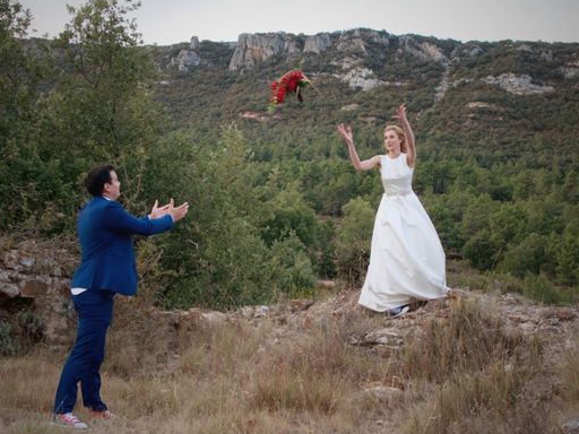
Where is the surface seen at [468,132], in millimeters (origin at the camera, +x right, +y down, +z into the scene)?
(17832, -8397, 60562)

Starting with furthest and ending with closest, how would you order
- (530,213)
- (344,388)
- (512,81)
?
1. (512,81)
2. (530,213)
3. (344,388)

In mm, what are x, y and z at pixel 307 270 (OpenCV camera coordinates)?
(752, 2318, 26153)

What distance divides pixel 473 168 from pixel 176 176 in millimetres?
46234

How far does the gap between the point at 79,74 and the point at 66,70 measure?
50 cm

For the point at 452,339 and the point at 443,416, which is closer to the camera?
the point at 443,416

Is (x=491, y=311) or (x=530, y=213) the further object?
(x=530, y=213)

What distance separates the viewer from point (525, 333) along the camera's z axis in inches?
256

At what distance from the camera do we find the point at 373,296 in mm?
7835

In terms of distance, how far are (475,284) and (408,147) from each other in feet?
17.6

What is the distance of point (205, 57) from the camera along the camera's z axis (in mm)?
69360

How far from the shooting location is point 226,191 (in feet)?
51.6

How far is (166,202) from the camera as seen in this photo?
13340mm

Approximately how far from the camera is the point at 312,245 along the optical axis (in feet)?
130

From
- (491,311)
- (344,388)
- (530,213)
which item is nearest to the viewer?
(344,388)

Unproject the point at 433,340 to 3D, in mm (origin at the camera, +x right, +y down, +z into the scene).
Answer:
(1422, 1222, 6018)

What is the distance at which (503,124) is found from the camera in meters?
62.6

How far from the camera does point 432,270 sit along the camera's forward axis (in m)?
7.70

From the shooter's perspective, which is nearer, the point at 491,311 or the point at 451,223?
the point at 491,311

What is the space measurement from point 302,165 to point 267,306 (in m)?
46.2

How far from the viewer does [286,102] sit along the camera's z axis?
313 inches

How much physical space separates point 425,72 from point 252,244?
5635 cm

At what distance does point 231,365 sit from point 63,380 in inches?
74.5
